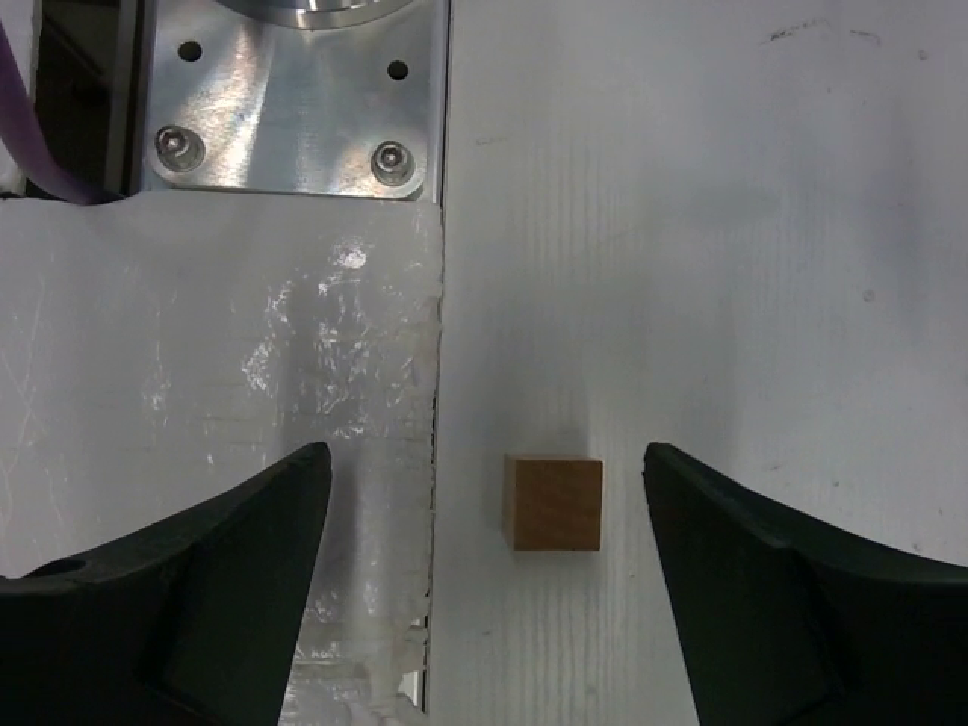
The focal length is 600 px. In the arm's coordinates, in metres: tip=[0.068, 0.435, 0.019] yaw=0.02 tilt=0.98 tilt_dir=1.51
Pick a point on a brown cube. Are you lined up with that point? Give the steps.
Brown cube: at (555, 504)
Spot straight below the gripper: (478, 441)
Gap right in the picture ≈ 0.020 m
Gap up in the picture ≈ -0.016 m
Picture right, in the arm's axes = (cos(yaw), sin(yaw)) = (cos(0.02), sin(0.02)) = (1.000, 0.020)
Picture up, in the arm's axes = (-sin(yaw), cos(yaw)) = (-0.020, 1.000)
Move = gap right × picture right + gap up × picture up = 0.020 × (1.000, 0.020) + (-0.016) × (-0.020, 1.000) = (0.020, -0.016) m
Goal = tip + move = (0.068, 0.435) + (0.020, -0.016) = (0.088, 0.419) m
Distance to move = √(0.020² + (-0.016)²) = 0.026 m
Lined up (within 0.02 m)? 0.026 ≥ 0.02, so no
